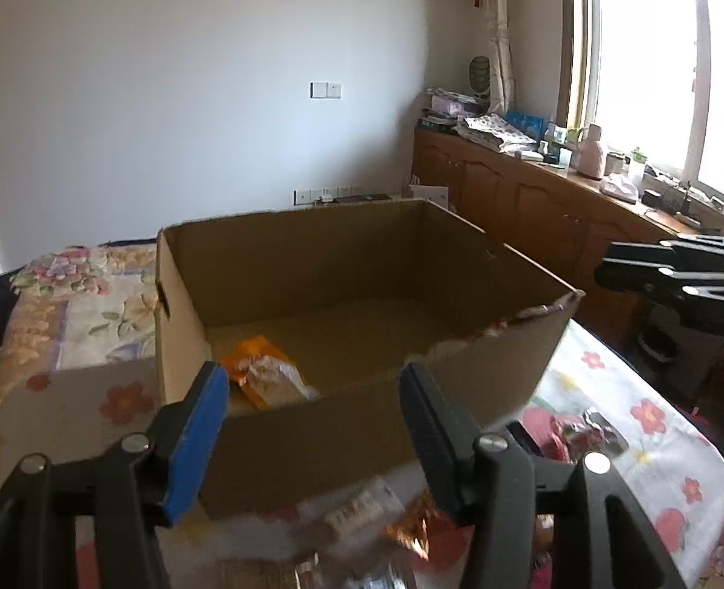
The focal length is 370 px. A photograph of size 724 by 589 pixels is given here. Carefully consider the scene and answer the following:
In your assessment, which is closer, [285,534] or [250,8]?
[285,534]

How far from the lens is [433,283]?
445 mm

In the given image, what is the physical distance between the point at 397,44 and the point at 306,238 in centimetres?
196.4

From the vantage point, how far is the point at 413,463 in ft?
0.910

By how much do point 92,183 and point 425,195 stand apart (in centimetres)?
179.6

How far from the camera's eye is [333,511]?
0.745ft

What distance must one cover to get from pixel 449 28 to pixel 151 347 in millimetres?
2328

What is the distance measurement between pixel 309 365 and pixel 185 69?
66.85 inches

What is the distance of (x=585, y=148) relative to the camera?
1379 millimetres

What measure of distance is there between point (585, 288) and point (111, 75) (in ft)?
7.524

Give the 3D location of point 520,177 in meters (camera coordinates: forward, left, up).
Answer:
(1.538, -0.735, 0.516)

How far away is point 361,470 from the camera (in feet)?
0.800

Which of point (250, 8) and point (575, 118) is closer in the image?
point (250, 8)

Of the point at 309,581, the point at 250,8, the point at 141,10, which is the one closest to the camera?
the point at 309,581

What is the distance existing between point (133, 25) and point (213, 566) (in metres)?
1.927

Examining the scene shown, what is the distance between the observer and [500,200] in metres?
1.688

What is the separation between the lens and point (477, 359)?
8.82 inches

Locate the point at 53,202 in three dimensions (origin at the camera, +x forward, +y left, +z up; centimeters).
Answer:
(136.0, 154.1, 45.0)

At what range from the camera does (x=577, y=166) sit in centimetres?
146.1

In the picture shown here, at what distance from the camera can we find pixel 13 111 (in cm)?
100.3

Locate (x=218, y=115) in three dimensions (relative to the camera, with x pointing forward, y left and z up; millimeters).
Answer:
(1585, 690, 883)

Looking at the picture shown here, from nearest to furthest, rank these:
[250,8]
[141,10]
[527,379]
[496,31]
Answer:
1. [527,379]
2. [141,10]
3. [250,8]
4. [496,31]

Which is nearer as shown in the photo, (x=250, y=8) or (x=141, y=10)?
(x=141, y=10)
